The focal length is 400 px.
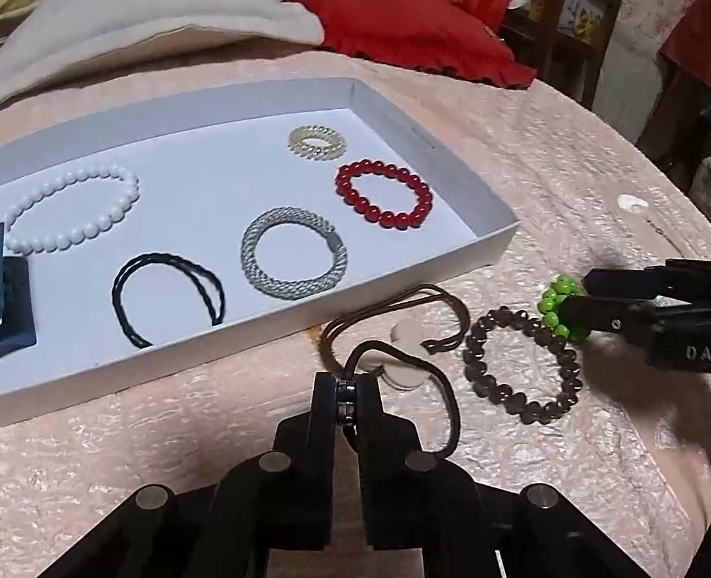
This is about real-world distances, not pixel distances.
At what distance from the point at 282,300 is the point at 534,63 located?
1170 mm

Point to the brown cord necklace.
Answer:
(399, 348)

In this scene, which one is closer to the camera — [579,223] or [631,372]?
[631,372]

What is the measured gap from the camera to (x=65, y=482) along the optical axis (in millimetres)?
112

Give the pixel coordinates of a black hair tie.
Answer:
(168, 296)

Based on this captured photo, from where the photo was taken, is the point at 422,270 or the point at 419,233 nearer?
the point at 422,270

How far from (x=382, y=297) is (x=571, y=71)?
4.624ft

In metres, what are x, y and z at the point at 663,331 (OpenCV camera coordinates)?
(0.140, 0.018, 0.139)

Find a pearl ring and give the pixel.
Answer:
(319, 141)

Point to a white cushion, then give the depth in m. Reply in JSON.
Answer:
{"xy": [142, 21], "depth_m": 0.300}

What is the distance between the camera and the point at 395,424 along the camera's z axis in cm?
9.1

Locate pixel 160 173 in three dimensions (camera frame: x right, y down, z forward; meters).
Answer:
(-0.130, -0.078, 0.234)

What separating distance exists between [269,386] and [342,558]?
0.08 metres

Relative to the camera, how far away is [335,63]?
15.67 inches

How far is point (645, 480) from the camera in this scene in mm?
156

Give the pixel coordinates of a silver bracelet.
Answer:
[293, 252]

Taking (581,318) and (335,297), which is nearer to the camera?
(335,297)

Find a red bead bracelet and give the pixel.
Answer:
[385,193]

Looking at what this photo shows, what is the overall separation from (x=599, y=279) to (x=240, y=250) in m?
0.23

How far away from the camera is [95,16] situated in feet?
0.91

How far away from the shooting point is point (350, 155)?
0.28 metres

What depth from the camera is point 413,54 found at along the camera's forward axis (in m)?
0.46

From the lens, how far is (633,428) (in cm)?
17.6
